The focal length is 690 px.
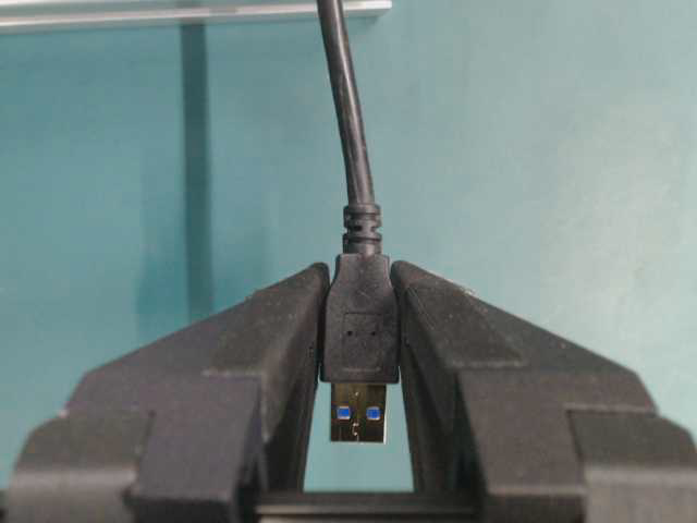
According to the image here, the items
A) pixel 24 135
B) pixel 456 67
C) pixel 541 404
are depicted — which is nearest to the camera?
pixel 541 404

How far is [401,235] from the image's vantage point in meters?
0.205

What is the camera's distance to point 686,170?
0.222 meters

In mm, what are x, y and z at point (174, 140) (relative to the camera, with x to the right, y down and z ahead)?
(-44, -32, 190)

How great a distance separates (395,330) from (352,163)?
34 mm

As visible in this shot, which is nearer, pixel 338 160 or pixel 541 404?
pixel 541 404

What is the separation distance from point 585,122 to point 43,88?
157mm

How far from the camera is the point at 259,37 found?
19.1 centimetres

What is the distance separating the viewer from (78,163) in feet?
0.609

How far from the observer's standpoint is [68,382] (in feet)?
0.626

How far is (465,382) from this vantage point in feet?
0.260

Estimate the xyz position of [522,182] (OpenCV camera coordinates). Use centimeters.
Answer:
(5.7, -2.3, 21.1)

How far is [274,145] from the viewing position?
0.641 feet

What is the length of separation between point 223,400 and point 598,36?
186 millimetres

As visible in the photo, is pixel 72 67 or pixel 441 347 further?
pixel 72 67

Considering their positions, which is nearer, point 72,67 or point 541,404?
point 541,404

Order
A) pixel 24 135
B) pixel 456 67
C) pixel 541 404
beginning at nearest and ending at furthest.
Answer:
1. pixel 541 404
2. pixel 24 135
3. pixel 456 67

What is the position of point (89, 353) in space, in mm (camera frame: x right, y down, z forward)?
(-68, 27, 191)

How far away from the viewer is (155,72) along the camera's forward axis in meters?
0.187

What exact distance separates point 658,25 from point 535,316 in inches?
3.88

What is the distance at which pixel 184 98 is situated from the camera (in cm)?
18.9

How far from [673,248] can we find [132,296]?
17.0 cm

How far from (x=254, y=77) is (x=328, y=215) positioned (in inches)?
1.71
